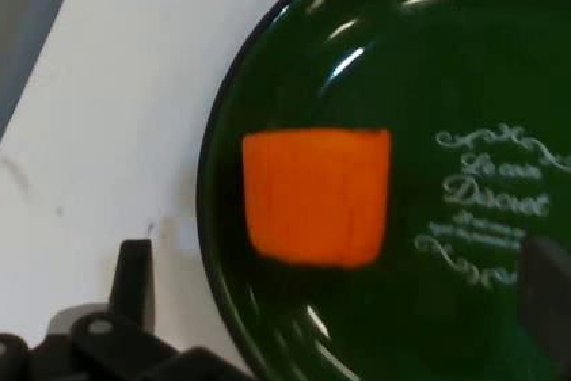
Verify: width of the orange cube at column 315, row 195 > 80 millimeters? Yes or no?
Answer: No.
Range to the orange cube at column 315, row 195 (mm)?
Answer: 302
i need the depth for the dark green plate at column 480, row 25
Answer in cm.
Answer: 35
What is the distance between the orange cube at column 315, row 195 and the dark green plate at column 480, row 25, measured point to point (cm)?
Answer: 11
